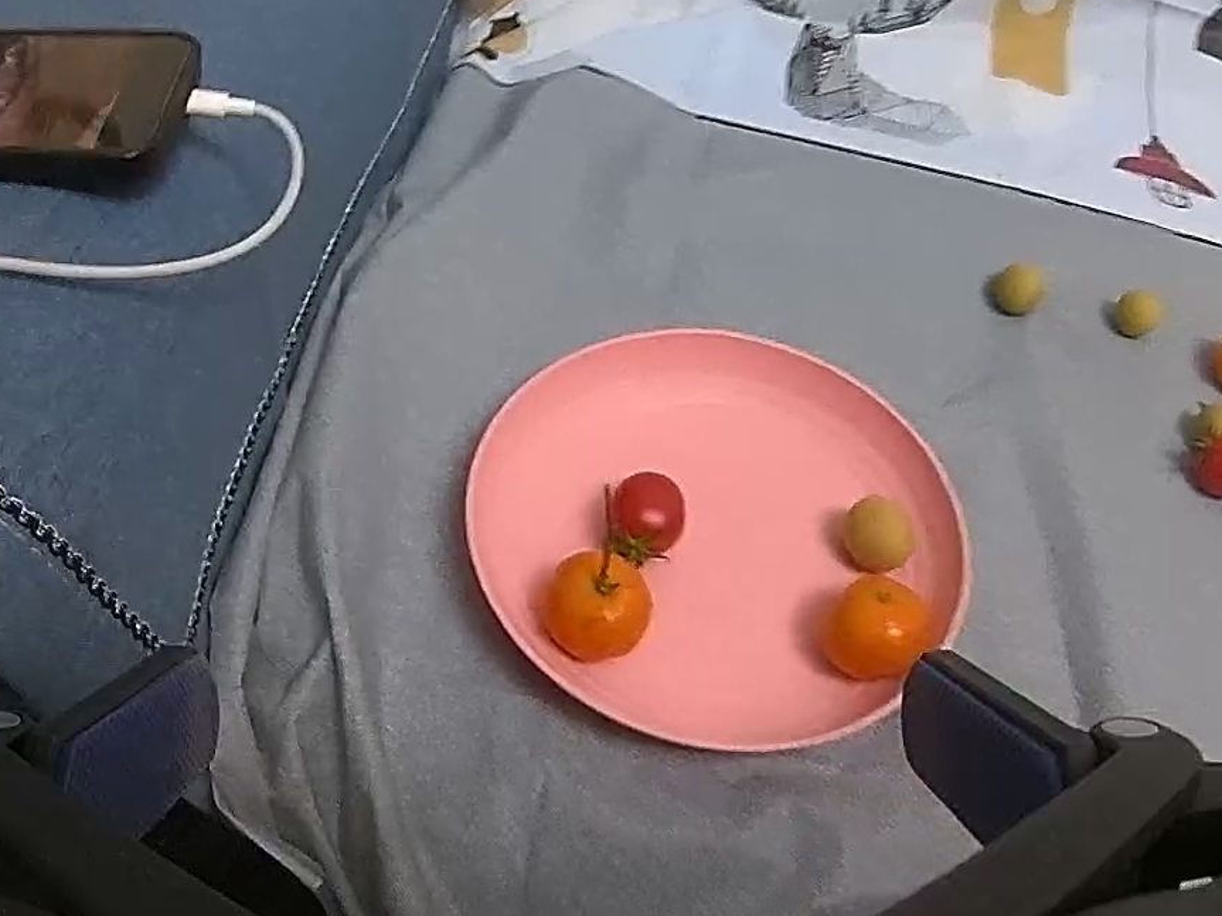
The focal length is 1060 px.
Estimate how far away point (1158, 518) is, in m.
0.446
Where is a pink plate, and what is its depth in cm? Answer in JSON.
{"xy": [763, 432], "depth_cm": 45.4}
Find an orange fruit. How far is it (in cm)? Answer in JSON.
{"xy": [874, 636], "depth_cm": 36.6}
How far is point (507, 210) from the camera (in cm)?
53.7
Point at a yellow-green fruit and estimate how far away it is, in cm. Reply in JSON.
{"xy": [881, 541], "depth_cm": 40.7}
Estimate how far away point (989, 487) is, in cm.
45.6
